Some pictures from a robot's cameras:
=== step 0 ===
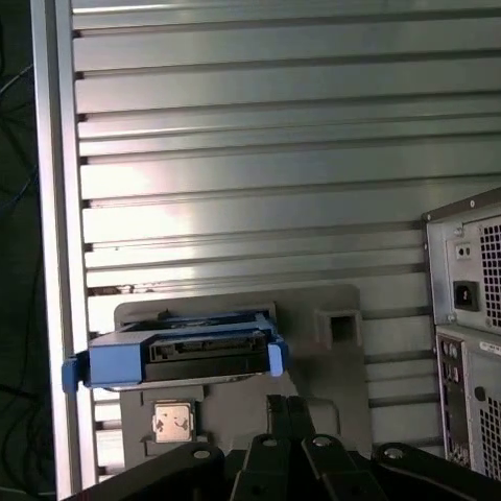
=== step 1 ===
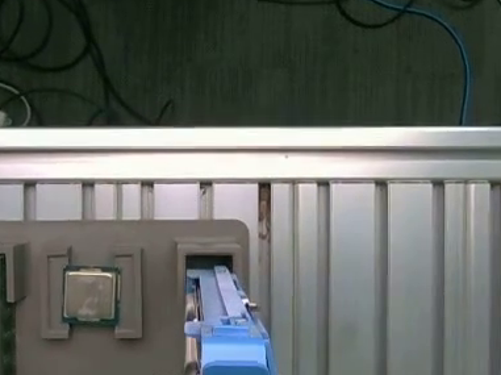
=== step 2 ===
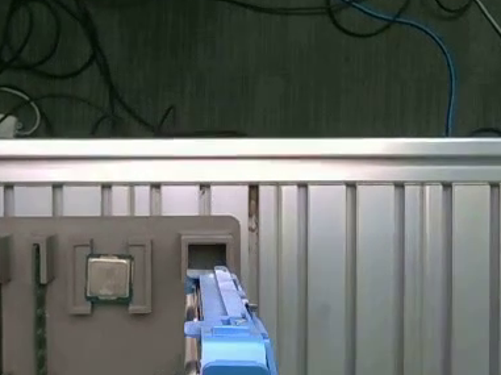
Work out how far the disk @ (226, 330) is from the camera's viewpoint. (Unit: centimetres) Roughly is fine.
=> 15 cm.
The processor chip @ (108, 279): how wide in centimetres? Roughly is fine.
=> 3 cm.
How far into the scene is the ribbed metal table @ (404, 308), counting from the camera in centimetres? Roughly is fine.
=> 43 cm.
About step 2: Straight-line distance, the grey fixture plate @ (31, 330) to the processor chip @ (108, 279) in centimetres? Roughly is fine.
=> 8 cm.
